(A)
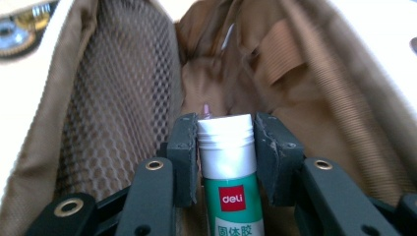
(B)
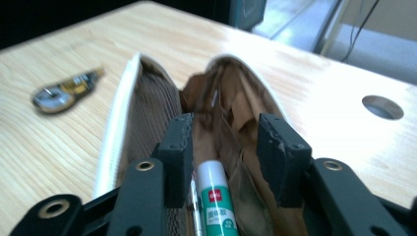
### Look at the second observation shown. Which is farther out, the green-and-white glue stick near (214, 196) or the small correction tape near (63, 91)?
small correction tape

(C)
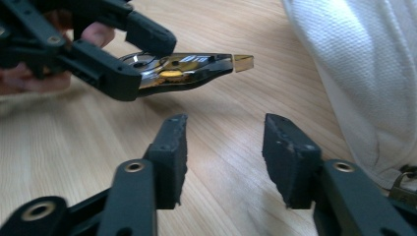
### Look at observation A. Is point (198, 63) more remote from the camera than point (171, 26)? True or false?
True

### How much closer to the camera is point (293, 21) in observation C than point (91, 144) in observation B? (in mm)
165

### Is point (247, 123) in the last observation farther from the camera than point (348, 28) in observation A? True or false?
True

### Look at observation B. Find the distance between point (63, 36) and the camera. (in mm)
413

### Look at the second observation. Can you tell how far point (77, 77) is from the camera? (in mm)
297

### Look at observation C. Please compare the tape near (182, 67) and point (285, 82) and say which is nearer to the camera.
tape near (182, 67)

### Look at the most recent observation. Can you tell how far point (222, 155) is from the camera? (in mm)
141

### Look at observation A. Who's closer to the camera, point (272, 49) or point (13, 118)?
point (272, 49)

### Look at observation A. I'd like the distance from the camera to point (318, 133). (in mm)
82

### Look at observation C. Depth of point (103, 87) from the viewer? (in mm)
125

